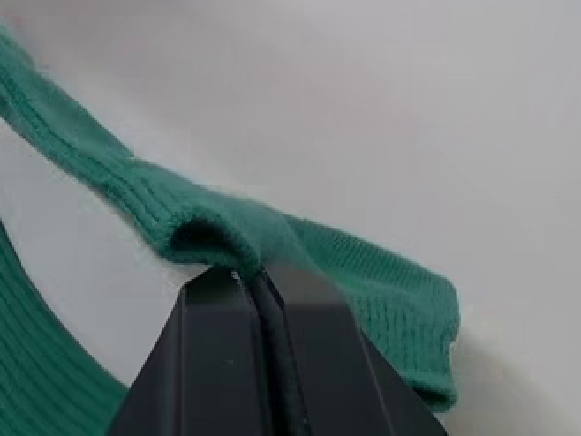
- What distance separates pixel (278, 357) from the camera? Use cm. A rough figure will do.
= 7
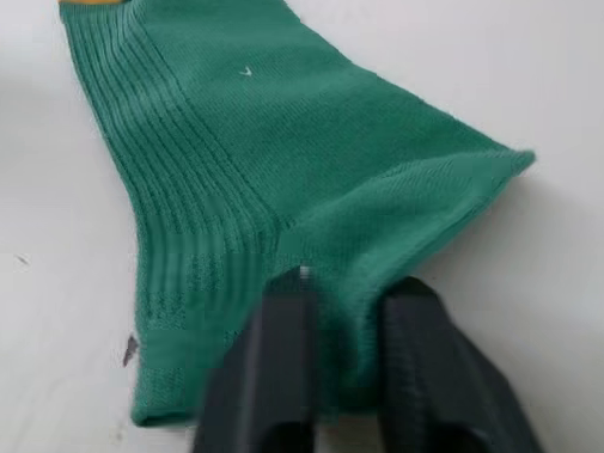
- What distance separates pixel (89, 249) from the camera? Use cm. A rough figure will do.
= 14
